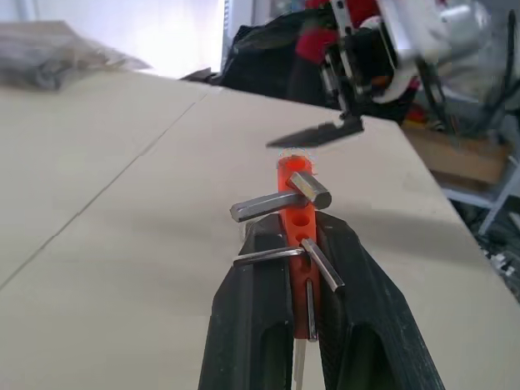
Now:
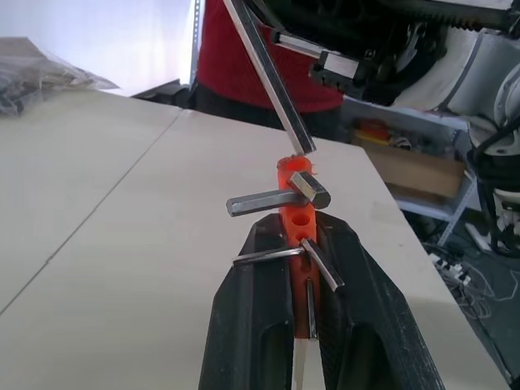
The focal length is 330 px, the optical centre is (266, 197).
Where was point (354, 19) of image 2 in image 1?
moved
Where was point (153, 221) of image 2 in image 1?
[179, 183]
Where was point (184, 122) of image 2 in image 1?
[213, 98]
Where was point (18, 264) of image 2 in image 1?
[51, 216]
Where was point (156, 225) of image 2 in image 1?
[182, 187]
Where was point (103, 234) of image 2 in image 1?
[131, 193]
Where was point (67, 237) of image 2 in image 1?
[96, 195]
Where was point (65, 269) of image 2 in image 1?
[93, 222]
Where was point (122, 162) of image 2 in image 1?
[151, 132]
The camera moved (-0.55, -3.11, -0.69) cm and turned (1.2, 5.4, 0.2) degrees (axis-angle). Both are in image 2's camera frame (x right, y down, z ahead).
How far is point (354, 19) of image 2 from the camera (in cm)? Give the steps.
Same point in image 1: it moved, so can't triangulate
Depth ≈ 11.1 cm
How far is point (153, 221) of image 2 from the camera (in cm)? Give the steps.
Same point in image 1: (179, 183)
Lens distortion: small
Without the rotation = (179, 183) rotated by (-1.2, -5.4, -0.2) degrees = (145, 190)
Disparity in y = 190 - 221 = -31 px
Pixels from centre = 190 - 197 = -7 px
Depth = (focal length · move down - pixels from centre · move ahead) / disparity = (330 · (-3.11) - (-7) · (-0.69)) / (-31) = (-1026.3 - 4.83) / (-31) = -1031.13 / (-31) = 33.3 cm
